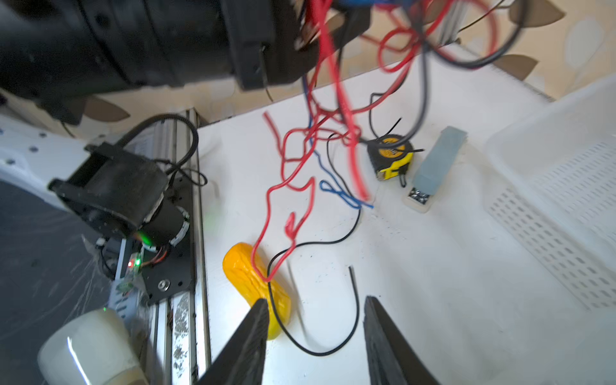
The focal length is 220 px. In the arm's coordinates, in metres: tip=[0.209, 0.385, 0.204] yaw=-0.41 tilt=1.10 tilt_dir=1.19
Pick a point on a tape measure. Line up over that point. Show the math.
Tape measure: pixel (390, 161)
Spot straight below the gripper: (326, 338)
Error right in the picture ≈ 0.113 m
Error up in the picture ≈ 0.219 m
Picture right, in the arm's axes = (cos(yaw), sin(yaw)) = (cos(-0.41), sin(-0.41)) = (0.917, -0.399)
Picture up, in the arm's axes = (-sin(yaw), cos(yaw)) = (0.399, 0.917)
Move = error right × picture right + error up × picture up = 0.113 × (0.917, -0.399) + 0.219 × (0.399, 0.917) = (0.191, 0.156) m
Goal = tip + move = (0.209, 0.385) + (0.191, 0.156) = (0.400, 0.541) m
Distance to move = √(0.191² + 0.156²) = 0.247 m
Lined up to begin with (within 0.02 m)? 0.247 ≥ 0.02, so no
